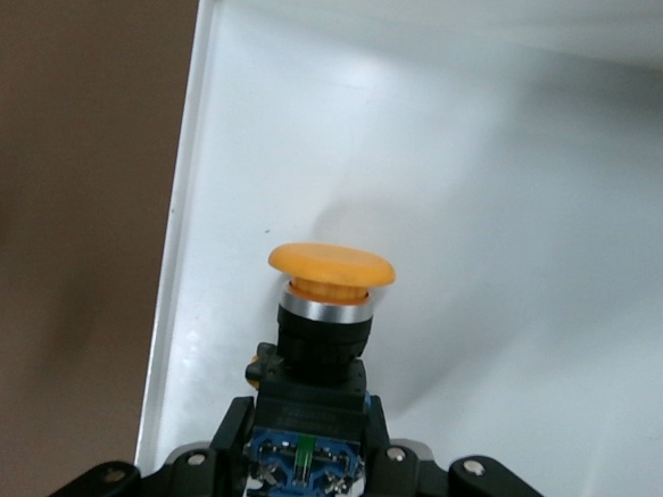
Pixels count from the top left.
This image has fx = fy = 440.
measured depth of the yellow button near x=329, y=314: 0.136 m
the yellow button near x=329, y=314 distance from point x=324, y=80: 0.099 m
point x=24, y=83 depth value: 0.195 m
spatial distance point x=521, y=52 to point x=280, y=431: 0.166 m
